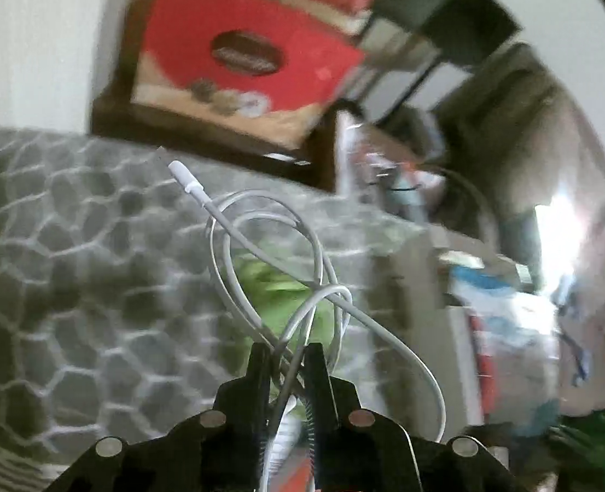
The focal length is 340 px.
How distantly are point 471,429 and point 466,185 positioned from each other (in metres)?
0.704

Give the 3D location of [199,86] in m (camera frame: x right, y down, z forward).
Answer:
(-0.165, -0.265, 0.493)

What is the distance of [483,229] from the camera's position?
0.658m

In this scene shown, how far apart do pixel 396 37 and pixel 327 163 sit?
21.90 inches

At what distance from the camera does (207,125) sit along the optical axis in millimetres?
559

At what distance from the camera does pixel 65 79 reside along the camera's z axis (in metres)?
0.301

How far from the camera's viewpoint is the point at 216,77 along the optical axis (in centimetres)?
48.3

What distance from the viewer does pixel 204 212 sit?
0.799 ft

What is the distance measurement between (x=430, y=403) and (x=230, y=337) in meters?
0.160

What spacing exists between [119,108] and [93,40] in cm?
20.1

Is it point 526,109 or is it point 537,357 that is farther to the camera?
point 526,109

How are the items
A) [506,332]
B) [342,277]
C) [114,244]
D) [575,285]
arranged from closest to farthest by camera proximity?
[114,244], [342,277], [506,332], [575,285]

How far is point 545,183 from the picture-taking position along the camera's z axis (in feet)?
2.498

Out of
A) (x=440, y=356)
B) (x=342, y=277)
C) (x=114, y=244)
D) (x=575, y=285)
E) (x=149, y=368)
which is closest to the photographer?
(x=149, y=368)

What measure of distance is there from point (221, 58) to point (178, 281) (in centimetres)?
40.0

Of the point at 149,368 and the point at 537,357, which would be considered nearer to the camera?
the point at 149,368

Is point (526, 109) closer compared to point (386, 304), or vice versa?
point (386, 304)

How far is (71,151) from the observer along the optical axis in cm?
21.1

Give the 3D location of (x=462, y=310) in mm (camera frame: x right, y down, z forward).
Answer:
(123, 47, 235)

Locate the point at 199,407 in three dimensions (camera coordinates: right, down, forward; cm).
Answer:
(-5.9, 9.4, 17.4)

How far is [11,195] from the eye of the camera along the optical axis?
172 millimetres

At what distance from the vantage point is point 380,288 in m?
0.294

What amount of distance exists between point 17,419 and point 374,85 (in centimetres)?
111.4
